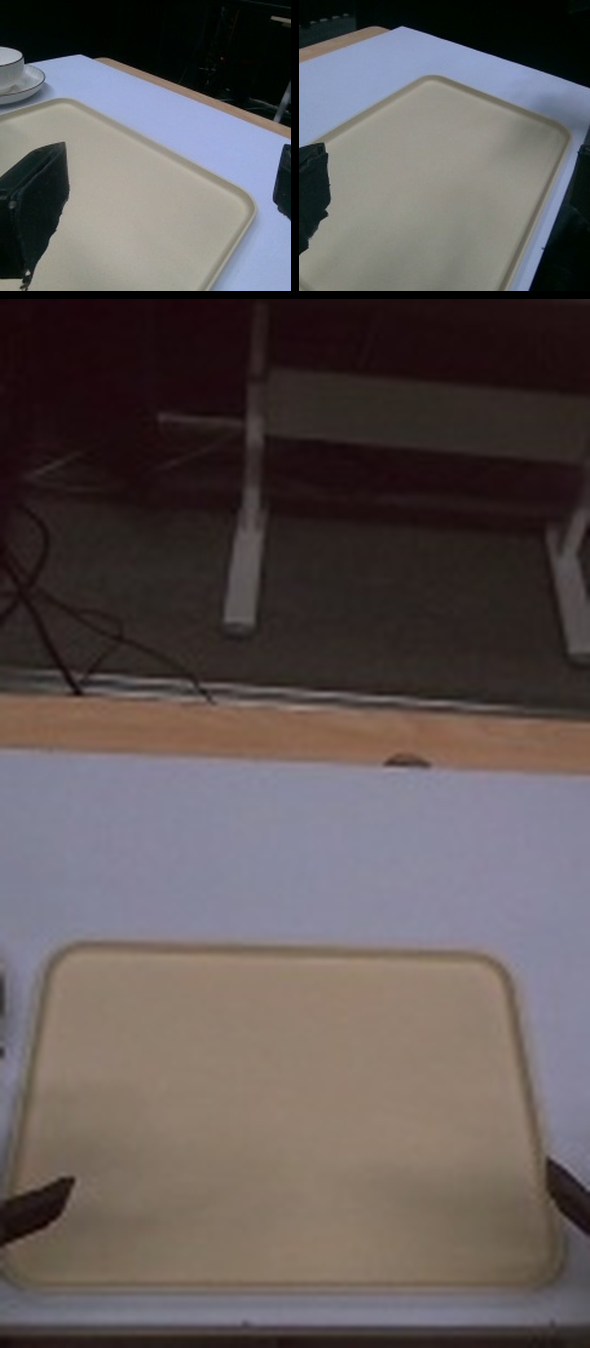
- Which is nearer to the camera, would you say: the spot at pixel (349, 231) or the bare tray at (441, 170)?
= spot at pixel (349, 231)
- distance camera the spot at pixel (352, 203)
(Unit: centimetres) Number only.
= 26.9
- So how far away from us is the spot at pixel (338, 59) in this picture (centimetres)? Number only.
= 51.2
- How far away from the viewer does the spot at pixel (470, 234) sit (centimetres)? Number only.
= 26.3
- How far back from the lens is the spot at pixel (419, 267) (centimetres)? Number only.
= 23.0
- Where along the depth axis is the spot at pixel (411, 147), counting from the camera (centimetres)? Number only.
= 34.6
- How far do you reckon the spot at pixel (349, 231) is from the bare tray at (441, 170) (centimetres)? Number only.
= 12.7
